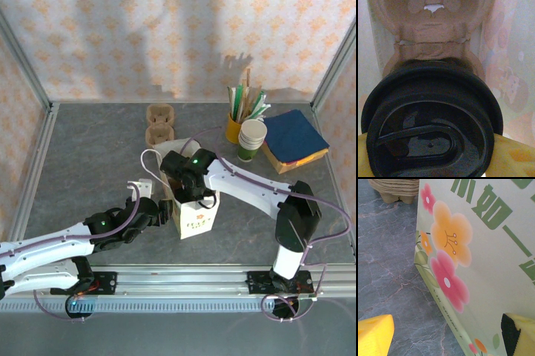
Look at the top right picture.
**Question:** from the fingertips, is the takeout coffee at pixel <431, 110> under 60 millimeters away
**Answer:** Yes

